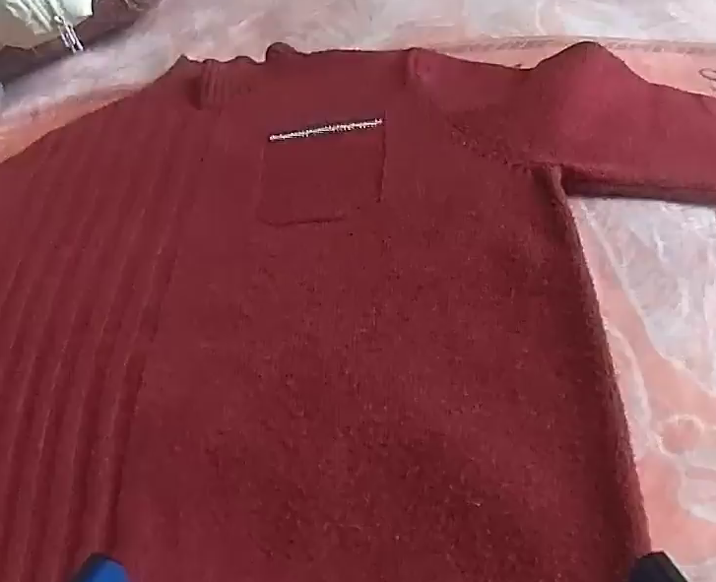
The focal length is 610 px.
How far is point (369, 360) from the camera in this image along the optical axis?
30.3 cm

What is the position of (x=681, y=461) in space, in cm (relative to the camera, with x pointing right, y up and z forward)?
(15.3, -7.6, 24.9)

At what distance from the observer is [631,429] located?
26.3 cm

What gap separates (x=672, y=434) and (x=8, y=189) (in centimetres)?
53.5

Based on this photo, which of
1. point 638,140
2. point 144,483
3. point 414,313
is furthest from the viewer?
point 638,140

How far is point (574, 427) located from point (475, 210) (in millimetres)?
155

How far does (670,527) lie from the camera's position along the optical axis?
0.229 m

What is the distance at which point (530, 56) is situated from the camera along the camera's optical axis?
503 mm

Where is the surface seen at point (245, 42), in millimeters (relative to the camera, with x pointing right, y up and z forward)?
(-120, 270, 606)

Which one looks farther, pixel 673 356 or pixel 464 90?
pixel 464 90

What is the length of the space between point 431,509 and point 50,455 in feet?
0.679

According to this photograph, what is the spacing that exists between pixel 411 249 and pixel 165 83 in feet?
1.115

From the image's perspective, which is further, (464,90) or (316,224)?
(464,90)

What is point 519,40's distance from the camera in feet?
1.721

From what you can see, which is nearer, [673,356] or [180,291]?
[673,356]

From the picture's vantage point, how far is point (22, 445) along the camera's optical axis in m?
0.299

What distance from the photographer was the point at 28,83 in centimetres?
66.6

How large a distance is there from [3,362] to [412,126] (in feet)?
1.055

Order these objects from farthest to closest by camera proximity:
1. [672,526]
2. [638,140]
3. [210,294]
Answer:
[638,140], [210,294], [672,526]

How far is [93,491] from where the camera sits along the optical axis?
0.898 feet

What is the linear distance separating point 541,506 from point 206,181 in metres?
0.316

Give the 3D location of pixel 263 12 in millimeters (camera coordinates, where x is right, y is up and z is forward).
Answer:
(-112, 334, 660)

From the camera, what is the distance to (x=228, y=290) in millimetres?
351
